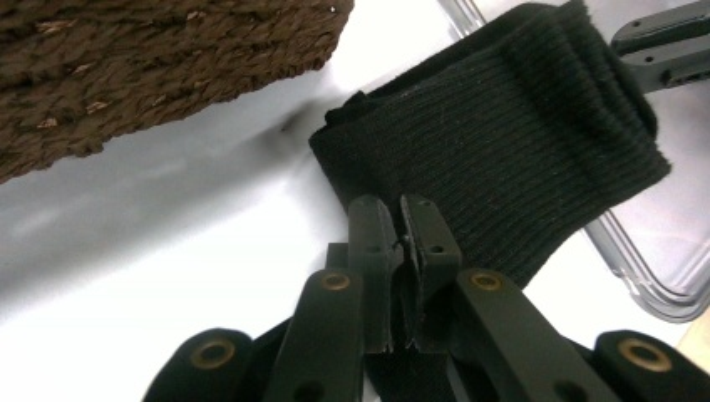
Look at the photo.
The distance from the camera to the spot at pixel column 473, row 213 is 10.3cm.
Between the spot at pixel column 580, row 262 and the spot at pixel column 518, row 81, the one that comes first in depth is the spot at pixel column 518, row 81.
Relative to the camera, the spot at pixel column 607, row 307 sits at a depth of 14.8cm.
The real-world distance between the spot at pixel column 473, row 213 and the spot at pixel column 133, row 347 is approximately 9.9cm.
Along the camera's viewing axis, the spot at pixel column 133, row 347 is 9.6cm out.
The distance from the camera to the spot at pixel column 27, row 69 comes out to 7.1cm.
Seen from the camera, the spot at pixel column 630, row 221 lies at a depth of 16.5cm.
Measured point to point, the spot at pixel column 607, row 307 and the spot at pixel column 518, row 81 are 10.0cm apart.
